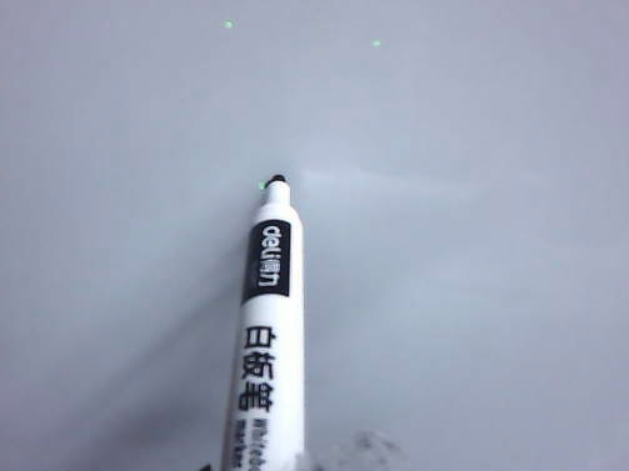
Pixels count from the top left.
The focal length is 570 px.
1. I want to know how far point (439,38) is from the camera. (in inches) Answer in JSON.
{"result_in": 5.8}
2. Camera-to-point (442,168) range (inches)? Answer in JSON.
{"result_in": 6.2}
3. How far do you reckon point (569,186) is from point (442,168) (inches)? Answer in JSON.
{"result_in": 1.3}
4. How far would I have to move to get from point (359,83) to point (439,38) in a straight line (inches)? Answer in JSON.
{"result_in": 0.9}
5. How far does point (573,181) lie from the point of view of this shot (inches)? Answer in JSON.
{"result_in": 5.8}
6. What is the distance between the camera and point (569,186) (inches)? Answer in JSON.
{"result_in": 5.8}
7. Estimate the distance that separates point (573,181) and point (517,140). (in inches) Answer in JSON.
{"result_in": 0.7}
